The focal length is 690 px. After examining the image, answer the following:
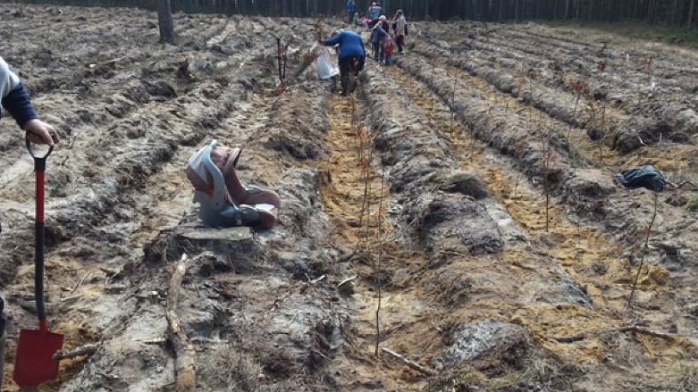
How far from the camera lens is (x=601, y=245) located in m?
5.88

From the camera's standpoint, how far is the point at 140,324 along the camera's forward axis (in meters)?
3.61

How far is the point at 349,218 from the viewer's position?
6349 mm

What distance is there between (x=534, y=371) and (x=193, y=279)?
196 centimetres

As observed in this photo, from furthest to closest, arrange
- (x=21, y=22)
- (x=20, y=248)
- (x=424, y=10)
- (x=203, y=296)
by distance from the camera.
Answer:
(x=424, y=10) → (x=21, y=22) → (x=20, y=248) → (x=203, y=296)

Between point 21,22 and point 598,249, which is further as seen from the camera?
point 21,22

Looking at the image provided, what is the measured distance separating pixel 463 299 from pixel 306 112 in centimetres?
640

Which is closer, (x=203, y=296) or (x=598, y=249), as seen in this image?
(x=203, y=296)

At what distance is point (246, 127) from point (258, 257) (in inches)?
230

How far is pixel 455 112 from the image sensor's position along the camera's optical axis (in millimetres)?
11360

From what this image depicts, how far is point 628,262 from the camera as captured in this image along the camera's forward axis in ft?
17.8

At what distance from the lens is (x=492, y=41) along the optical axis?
85.8ft

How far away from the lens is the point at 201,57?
16189 millimetres

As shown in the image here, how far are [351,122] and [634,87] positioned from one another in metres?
5.73

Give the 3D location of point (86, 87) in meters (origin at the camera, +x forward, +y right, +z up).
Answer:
(10.82, -4.14, 1.72)

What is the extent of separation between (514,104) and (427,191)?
6.28m

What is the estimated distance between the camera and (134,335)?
11.5 feet

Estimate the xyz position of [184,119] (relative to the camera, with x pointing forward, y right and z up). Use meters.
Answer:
(9.50, -2.27, 1.06)

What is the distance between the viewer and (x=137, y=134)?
8.28 m

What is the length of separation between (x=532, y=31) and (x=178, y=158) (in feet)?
92.8

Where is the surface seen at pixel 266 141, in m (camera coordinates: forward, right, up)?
(7.77, -0.93, 0.61)

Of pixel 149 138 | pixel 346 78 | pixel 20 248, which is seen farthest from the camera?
pixel 346 78

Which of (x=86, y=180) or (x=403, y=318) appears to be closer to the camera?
(x=403, y=318)
